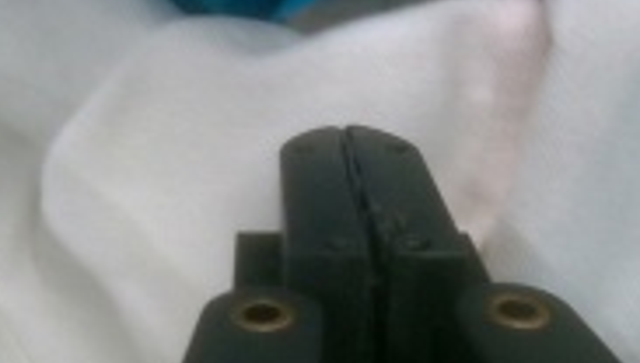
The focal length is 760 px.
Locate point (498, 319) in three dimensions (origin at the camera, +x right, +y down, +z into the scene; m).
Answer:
(0.016, 0.013, 0.072)

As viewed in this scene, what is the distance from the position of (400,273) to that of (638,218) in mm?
36

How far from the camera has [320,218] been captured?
0.281 ft

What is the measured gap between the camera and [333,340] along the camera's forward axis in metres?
0.079

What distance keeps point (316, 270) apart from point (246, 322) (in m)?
0.010

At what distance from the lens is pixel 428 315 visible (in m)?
0.079

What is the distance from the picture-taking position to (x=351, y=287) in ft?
0.260

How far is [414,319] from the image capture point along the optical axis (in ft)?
0.260

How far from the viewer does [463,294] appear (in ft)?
0.249

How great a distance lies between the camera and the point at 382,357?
3.16 inches

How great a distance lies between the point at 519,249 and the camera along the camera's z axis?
0.097 m

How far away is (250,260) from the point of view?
3.39 inches

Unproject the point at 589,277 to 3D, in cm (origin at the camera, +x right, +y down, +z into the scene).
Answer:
(3.3, 1.2, 9.6)

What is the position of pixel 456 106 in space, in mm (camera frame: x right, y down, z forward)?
(20, -11, 116)
